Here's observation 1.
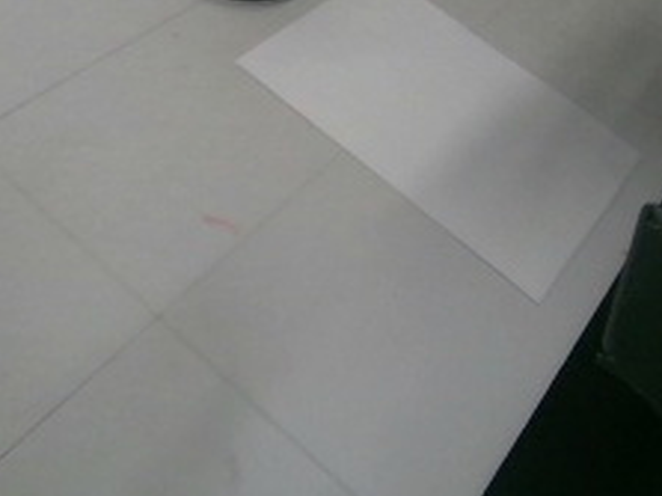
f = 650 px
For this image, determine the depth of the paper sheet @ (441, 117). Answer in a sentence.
The scene depth at the paper sheet @ (441, 117) is 11.0 inches.
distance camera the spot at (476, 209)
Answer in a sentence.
The spot at (476, 209) appears at a camera distance of 10.1 inches.
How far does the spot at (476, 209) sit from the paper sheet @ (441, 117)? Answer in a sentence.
The estimated distance from the spot at (476, 209) to the paper sheet @ (441, 117) is 1.8 inches.
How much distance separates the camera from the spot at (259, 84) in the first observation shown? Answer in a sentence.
The distance between the lens and the spot at (259, 84) in the first observation shown is 10.2 inches.
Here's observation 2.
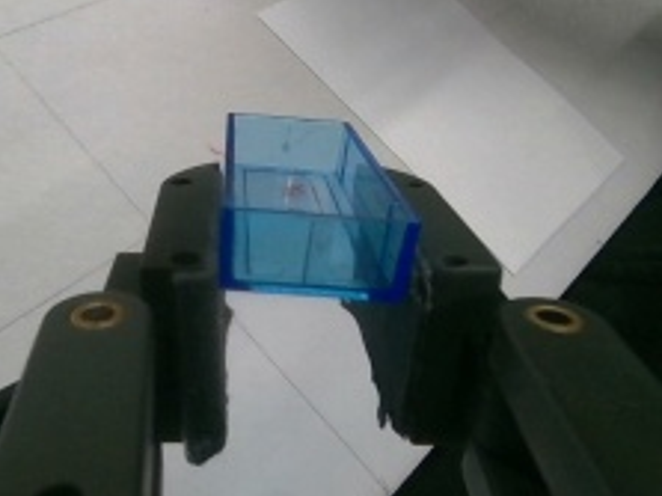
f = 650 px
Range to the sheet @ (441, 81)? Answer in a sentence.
Along the camera's viewing axis, the sheet @ (441, 81) is 11.7 inches out.
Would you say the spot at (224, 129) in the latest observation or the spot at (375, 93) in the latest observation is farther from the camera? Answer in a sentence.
Between the spot at (224, 129) in the latest observation and the spot at (375, 93) in the latest observation, the one lying at greater depth is the spot at (375, 93) in the latest observation.
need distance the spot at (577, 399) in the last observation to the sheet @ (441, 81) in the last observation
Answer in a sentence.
The 3D distance between the spot at (577, 399) in the last observation and the sheet @ (441, 81) in the last observation comes to 9.7 inches.
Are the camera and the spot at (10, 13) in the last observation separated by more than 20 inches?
No
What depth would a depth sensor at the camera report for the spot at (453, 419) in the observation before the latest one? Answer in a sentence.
Measured from the camera, the spot at (453, 419) in the observation before the latest one is 8.1 inches away.
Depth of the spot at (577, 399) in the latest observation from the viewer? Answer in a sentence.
The spot at (577, 399) in the latest observation lies at roughly 2.7 inches from the camera.
